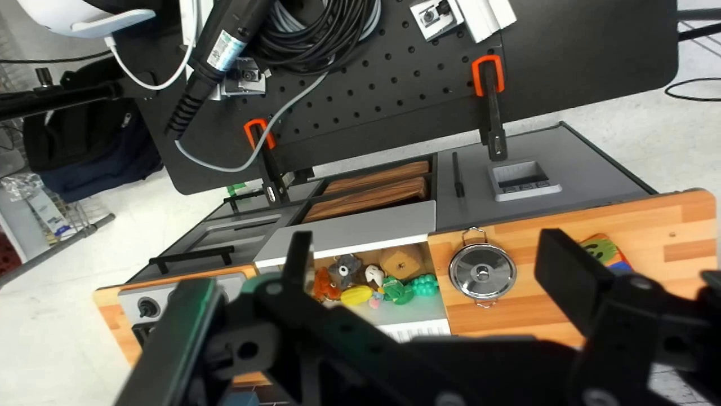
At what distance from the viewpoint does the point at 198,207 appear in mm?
1703

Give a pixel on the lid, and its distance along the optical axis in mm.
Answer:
[483,272], 663 mm

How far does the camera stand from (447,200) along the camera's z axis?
2.728 ft

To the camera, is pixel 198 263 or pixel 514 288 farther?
pixel 198 263

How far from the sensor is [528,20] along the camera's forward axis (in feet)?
1.431

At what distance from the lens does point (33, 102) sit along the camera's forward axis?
21.58 inches

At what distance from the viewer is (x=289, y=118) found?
52.4 centimetres

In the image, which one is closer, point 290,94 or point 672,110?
point 290,94

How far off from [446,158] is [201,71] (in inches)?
30.79

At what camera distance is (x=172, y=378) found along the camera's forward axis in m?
0.081

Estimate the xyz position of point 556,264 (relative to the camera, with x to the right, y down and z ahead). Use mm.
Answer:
(70, 21, 146)

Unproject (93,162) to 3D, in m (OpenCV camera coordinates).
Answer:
(-0.828, -0.128, 1.285)

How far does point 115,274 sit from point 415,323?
174.1 centimetres

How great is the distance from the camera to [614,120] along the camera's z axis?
1104 millimetres

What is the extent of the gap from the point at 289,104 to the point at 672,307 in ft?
1.494

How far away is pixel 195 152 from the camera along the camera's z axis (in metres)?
0.586

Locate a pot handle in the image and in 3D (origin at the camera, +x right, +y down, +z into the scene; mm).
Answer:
[474, 231], at (183, 45, 665)

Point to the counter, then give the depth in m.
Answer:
(523, 239), 0.652 m

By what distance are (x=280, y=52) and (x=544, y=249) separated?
0.403 meters

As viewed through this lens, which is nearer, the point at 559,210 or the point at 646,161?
the point at 559,210
